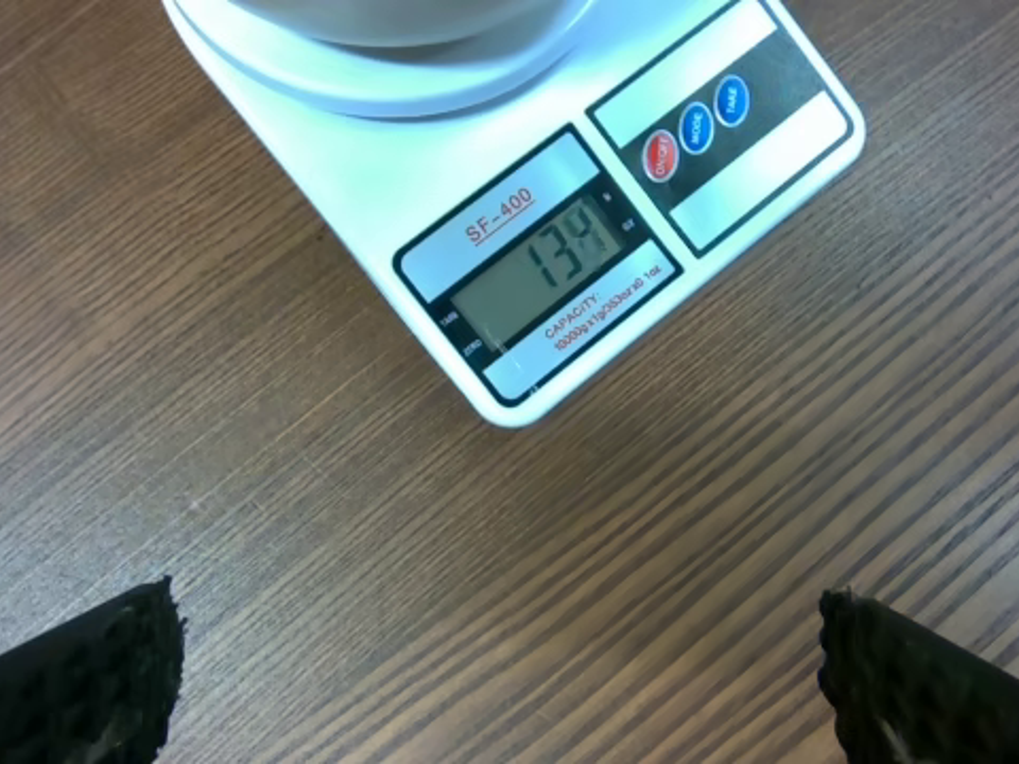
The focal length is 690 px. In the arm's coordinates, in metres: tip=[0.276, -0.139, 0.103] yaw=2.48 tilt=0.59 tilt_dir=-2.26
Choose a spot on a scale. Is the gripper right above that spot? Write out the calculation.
Scale: at (546, 166)
Where the gripper would land: (510, 544)
Offset right in the picture: about 0.009 m
Offset up in the picture: about 0.109 m
Picture right, in the arm's axes = (cos(yaw), sin(yaw)) = (cos(2.48), sin(2.48)) = (-0.789, 0.614)
Picture up, in the arm's axes = (-sin(yaw), cos(yaw)) = (-0.614, -0.789)
Move = offset right * picture right + offset up * picture up = 0.009 * (-0.789, 0.614) + 0.109 * (-0.614, -0.789) = (-0.074, -0.080) m
Target = tip + move = (0.276, -0.139) + (-0.074, -0.080) = (0.202, -0.219) m
Length of the move = sqrt((-0.074)^2 + (-0.080)^2) = 0.109 m
Lined up (within 0.02 m)? 0.109 >= 0.02, so no
